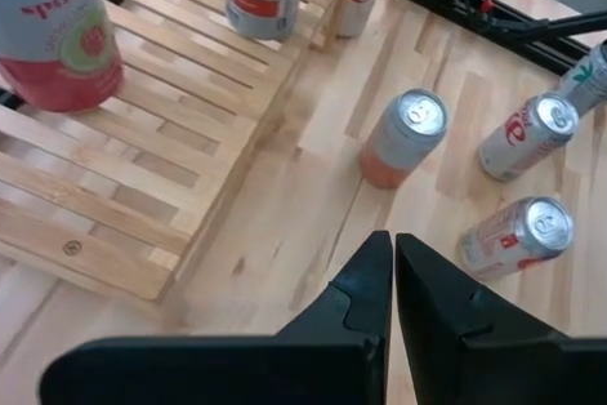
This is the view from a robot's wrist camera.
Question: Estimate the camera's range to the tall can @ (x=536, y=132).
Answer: From the viewpoint of this photo, the tall can @ (x=536, y=132) is 46 centimeters away.

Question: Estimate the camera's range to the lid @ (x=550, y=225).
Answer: From the viewpoint of this photo, the lid @ (x=550, y=225) is 39 centimeters away.

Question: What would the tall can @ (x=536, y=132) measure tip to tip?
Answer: Judging from the image, the tall can @ (x=536, y=132) is about 13 centimeters long.

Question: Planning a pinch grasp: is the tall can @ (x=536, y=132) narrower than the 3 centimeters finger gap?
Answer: No.

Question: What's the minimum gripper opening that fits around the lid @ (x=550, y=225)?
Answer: The physical width of the lid @ (x=550, y=225) comes out to 5 centimeters.

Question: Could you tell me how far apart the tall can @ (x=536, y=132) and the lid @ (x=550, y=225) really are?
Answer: The segment joining the tall can @ (x=536, y=132) and the lid @ (x=550, y=225) has a length of 12 centimeters.

